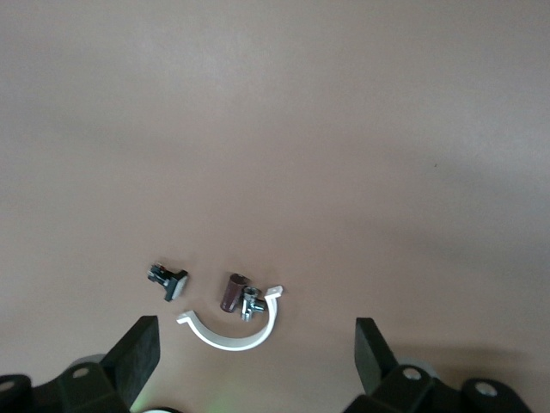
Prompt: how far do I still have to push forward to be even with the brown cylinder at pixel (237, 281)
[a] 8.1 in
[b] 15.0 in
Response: b

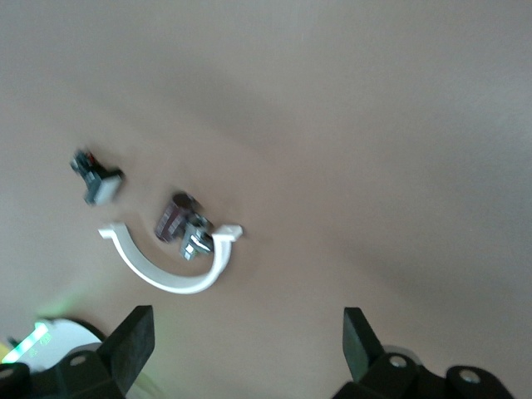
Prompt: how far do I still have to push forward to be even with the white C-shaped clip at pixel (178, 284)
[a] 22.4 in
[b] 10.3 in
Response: b

